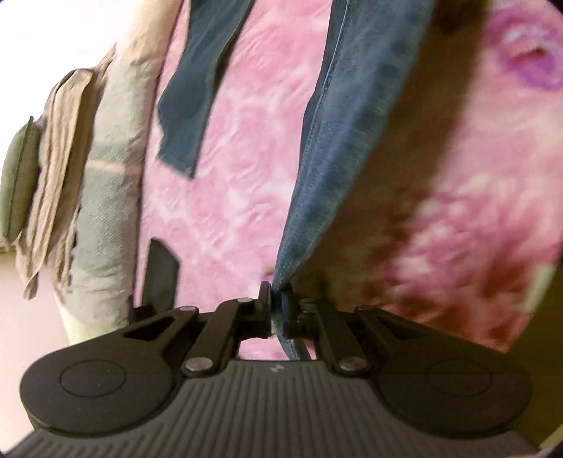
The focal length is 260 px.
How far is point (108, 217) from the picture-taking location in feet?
1.580

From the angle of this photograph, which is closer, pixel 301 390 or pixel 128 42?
pixel 301 390

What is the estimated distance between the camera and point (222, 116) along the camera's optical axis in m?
0.301

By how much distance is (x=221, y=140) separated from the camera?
0.306 meters

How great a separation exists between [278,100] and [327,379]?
10.03 inches

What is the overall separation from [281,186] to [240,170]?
0.211 ft

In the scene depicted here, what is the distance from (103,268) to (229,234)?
0.426 metres

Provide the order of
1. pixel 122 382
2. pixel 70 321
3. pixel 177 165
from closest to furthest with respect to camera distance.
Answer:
pixel 122 382 → pixel 177 165 → pixel 70 321

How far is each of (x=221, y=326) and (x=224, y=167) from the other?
25.8 cm

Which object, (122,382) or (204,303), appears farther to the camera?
(204,303)

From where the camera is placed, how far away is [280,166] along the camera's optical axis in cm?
25.4

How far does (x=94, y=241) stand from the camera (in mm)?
489

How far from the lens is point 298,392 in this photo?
0.171 feet

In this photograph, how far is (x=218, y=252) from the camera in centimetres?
33.8

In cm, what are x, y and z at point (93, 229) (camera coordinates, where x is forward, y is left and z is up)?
(48.1, 43.6, 0.9)

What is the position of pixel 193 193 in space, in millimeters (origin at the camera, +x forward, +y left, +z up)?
(359, 131, 57)

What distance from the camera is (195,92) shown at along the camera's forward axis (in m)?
0.332

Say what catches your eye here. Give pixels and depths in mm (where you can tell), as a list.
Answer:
- jeans [352, 141]
- pink floral blanket [229, 176]: 305 mm
